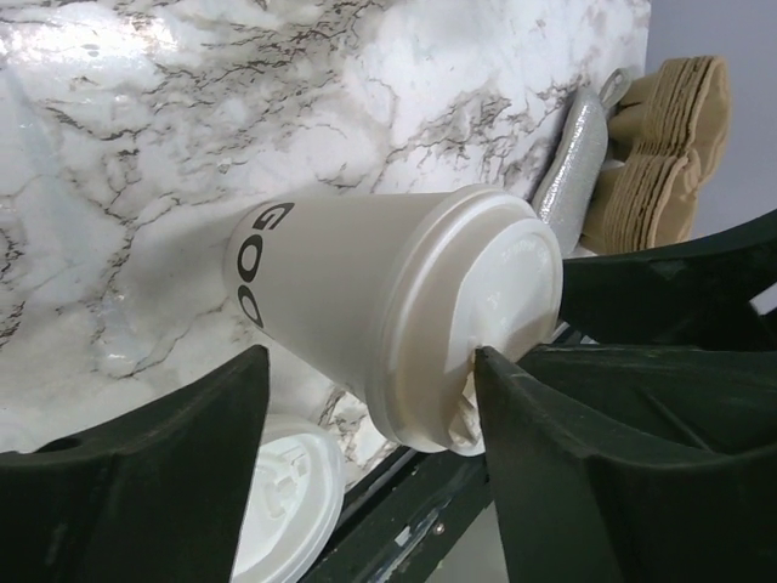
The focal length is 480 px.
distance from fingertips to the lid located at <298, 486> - 13 cm
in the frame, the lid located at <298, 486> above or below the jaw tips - below
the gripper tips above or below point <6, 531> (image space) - above
